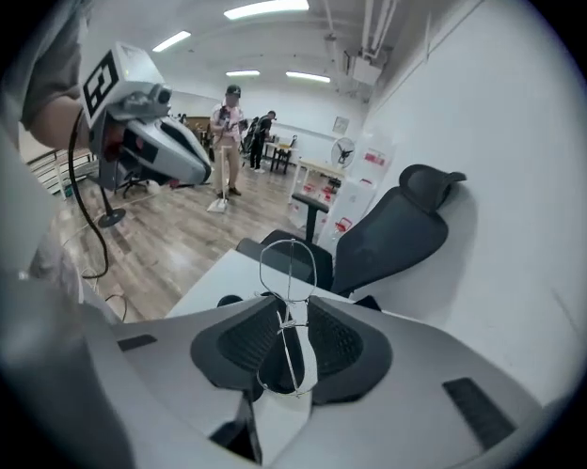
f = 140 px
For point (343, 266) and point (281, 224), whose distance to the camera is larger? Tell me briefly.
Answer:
Point (281, 224), by depth.
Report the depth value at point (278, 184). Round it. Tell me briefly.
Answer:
The camera is 3.3 m from point (278, 184).
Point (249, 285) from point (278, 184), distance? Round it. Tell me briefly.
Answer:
Roughly 3.3 m in a straight line.
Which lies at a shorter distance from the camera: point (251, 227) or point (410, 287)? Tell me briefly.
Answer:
Point (410, 287) is nearer.
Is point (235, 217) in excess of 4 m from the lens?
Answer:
No.
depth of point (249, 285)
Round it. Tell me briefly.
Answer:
Depth: 0.3 m.
